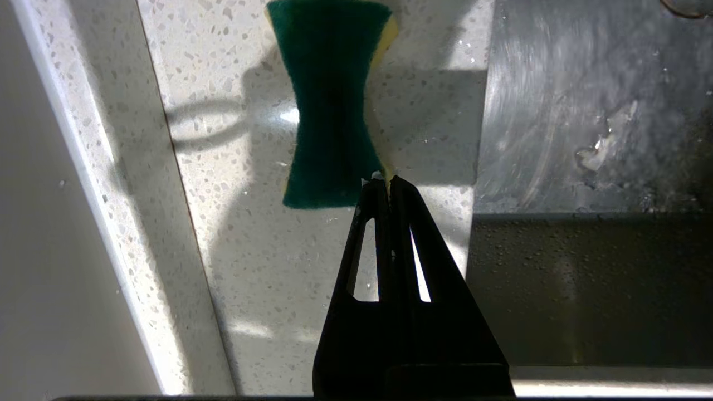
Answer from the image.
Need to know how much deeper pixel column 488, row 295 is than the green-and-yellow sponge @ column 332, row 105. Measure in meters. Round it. 0.16
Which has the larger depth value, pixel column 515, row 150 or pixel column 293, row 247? pixel column 515, row 150
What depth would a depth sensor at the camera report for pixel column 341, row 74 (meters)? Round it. 0.15
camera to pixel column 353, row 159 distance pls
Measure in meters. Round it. 0.17
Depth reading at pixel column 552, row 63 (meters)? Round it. 0.38
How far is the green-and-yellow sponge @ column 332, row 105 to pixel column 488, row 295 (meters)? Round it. 0.23
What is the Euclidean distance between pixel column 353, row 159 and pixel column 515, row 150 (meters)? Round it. 0.31
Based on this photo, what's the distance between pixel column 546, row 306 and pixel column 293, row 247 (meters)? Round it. 0.22
